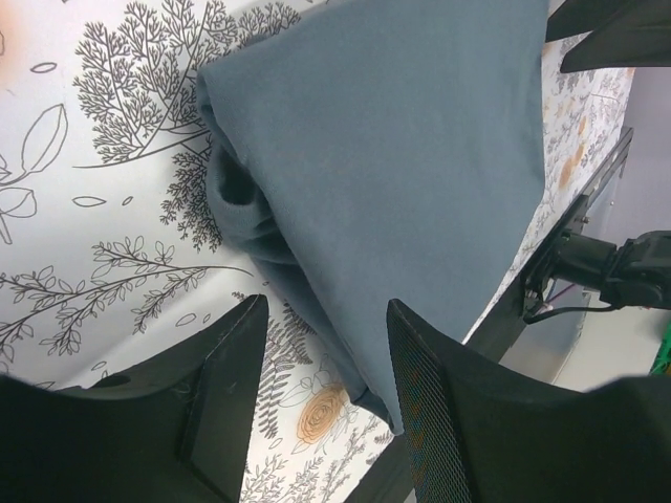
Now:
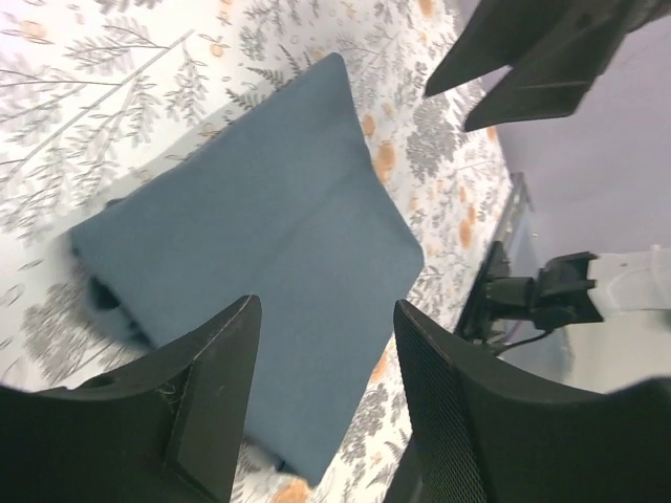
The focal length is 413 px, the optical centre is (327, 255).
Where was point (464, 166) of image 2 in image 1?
[597, 93]
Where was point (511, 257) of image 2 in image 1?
[588, 217]
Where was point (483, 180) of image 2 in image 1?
[602, 120]
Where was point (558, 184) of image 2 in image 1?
[668, 154]
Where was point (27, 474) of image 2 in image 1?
on the gripper
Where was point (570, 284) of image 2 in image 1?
[666, 262]
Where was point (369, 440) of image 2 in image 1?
hidden
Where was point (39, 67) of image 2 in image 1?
out of view
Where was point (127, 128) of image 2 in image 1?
out of view
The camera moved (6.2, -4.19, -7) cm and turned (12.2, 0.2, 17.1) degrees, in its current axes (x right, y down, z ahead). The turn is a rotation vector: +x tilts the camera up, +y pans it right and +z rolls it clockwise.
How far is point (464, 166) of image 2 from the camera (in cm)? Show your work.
Same point in image 1: (597, 93)
Lens distortion: small
Corrected for the turn = (597, 93) rotated by (-12.2, -0.2, -17.1) degrees = (533, 122)
Parallax in x = 533 − 464 = 69 px
Pixels from centre = 533 − 327 = 206 px
Depth = (focal length × move right − pixels from centre × move ahead) / parallax = (413 × 6.2 − 206 × (-7)) / 69 = (2560.6 − (-1442)) / 69 = 4002.6 / 69 = 58.0 cm
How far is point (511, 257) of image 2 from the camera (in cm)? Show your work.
Same point in image 1: (588, 217)
Lens distortion: small
Corrected for the turn = (588, 217) rotated by (-12.2, -0.2, -17.1) degrees = (572, 230)
Parallax in x = 572 − 511 = 61 px
Pixels from centre = 572 − 327 = 245 px
Depth = (focal length × move right − pixels from centre × move ahead) / parallax = (413 × 6.2 − 245 × (-7)) / 61 = (2560.6 − (-1715)) / 61 = 4275.6 / 61 = 70.1 cm
